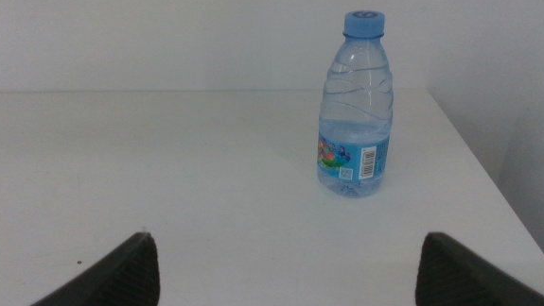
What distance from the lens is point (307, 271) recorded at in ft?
1.072

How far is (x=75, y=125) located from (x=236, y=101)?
0.700 feet

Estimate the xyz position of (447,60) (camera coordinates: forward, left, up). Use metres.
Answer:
(0.605, -0.244, 0.128)

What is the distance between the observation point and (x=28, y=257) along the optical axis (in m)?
0.339

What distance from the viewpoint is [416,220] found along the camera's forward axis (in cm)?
38.0

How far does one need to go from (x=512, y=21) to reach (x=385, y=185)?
0.326 metres

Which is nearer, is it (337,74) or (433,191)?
(337,74)

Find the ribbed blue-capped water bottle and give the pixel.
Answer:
(356,104)

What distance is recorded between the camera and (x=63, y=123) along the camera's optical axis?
54.6 centimetres

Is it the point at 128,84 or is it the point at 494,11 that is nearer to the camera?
the point at 494,11

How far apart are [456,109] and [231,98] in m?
0.333

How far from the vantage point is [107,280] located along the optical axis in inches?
3.47

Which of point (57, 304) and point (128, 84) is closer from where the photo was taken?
point (57, 304)

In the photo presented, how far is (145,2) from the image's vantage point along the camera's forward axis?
0.560 m

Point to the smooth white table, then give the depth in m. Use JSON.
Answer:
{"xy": [152, 170], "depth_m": 0.449}

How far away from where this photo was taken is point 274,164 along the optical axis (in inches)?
18.07

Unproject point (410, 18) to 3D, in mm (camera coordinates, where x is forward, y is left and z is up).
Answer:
(575, -183, 179)

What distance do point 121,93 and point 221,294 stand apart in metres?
0.422

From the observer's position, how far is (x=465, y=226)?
1.226 ft
